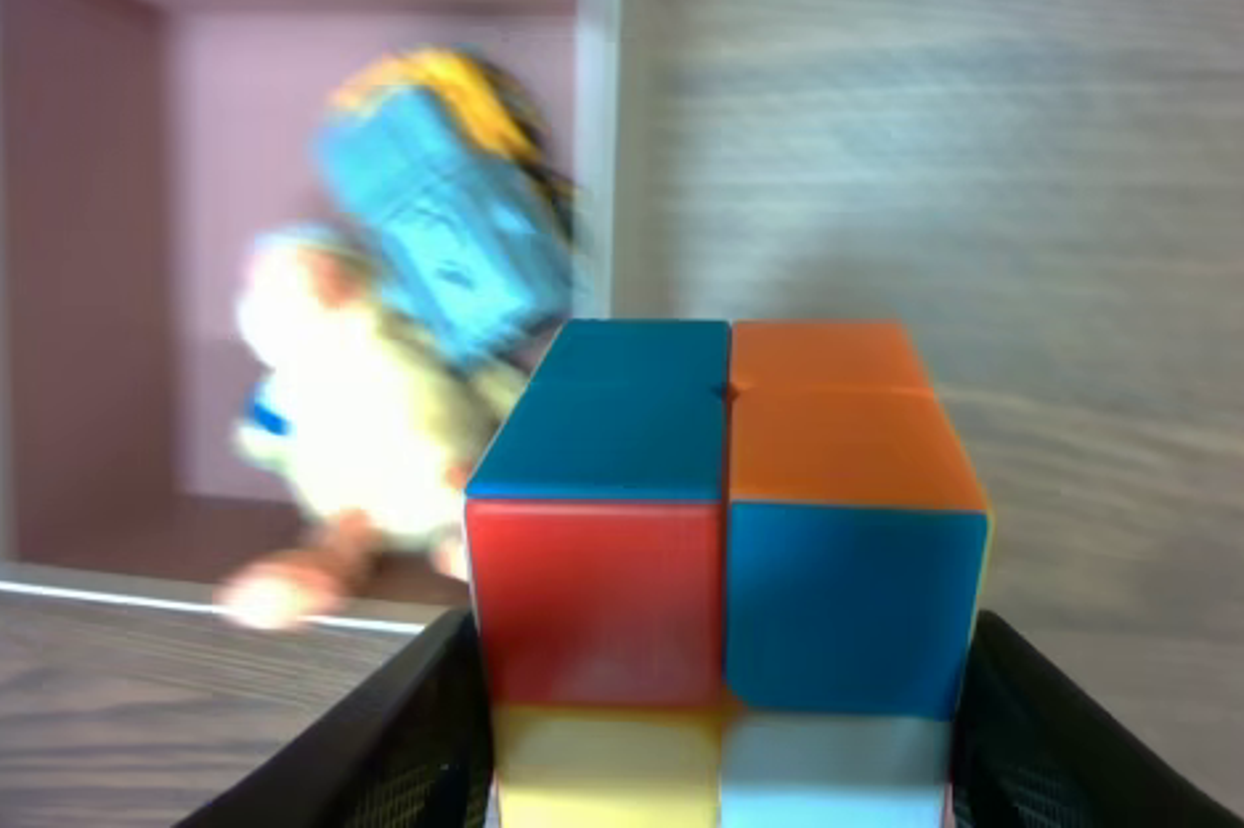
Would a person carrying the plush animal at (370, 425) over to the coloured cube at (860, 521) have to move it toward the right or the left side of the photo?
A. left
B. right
B
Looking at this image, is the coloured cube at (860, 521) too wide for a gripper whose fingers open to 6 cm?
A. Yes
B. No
B
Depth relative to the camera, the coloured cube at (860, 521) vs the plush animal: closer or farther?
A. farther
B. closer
B
